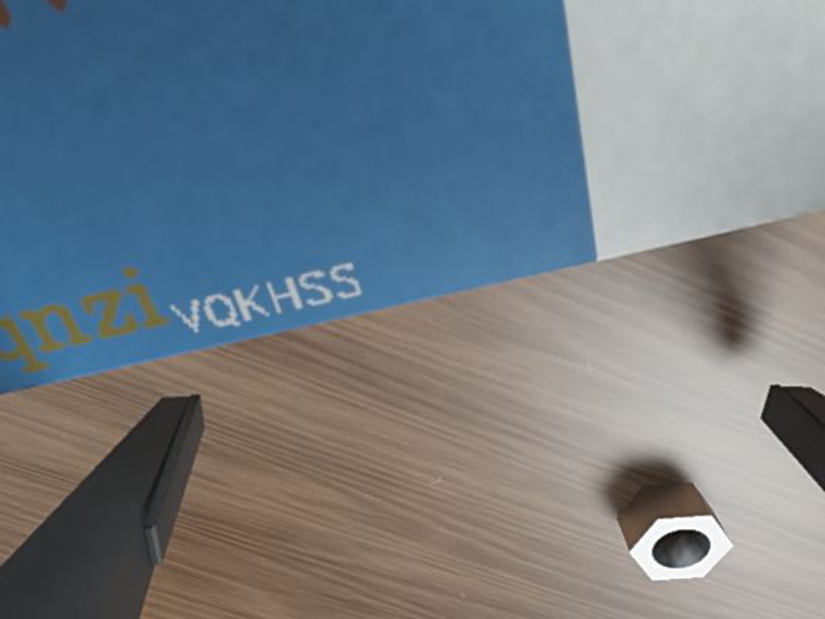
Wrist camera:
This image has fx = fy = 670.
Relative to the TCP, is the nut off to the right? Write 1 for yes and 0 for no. 1
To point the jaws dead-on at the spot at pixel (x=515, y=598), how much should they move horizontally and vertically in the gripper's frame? Right 13 mm, down 59 mm.
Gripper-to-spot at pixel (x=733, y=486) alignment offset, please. Right 51 mm, down 26 mm.
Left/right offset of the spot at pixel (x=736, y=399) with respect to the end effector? Right 46 mm.
